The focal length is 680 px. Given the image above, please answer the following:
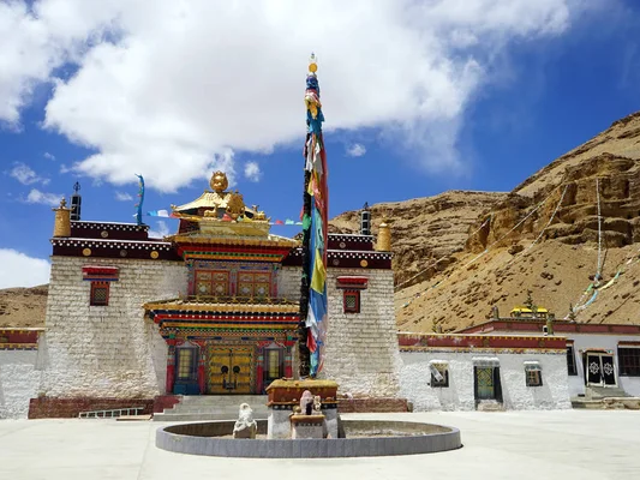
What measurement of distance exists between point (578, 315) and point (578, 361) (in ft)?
76.1

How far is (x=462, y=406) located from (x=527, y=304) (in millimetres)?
19201

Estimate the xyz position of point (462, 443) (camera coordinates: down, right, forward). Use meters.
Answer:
(4.59, 3.22, 15.23)

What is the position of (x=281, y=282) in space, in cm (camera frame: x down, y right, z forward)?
(190, -171, 3015)

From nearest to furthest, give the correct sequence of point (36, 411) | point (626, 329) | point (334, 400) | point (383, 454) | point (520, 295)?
point (383, 454), point (334, 400), point (36, 411), point (626, 329), point (520, 295)

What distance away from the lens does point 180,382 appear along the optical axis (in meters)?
27.9

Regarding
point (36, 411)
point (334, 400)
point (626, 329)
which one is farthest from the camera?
point (626, 329)

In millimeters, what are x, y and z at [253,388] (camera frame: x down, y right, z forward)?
(6236, -2778, 28429)

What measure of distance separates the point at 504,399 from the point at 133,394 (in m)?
16.2

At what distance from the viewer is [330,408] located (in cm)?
1567

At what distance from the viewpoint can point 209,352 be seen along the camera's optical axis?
28.4 m

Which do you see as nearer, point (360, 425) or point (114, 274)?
point (360, 425)

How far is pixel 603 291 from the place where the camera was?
62.8 metres

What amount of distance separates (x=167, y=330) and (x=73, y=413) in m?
4.87

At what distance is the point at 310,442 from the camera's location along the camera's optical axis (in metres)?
12.1

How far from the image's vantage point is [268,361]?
95.0 feet

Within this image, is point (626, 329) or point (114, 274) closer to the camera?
point (114, 274)

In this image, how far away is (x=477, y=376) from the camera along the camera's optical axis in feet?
99.3

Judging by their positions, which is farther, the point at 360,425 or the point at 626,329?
the point at 626,329

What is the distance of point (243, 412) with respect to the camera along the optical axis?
14.9 metres

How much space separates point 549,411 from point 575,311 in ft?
110

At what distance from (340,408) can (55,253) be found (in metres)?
13.7

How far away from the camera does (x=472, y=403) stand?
98.2 ft
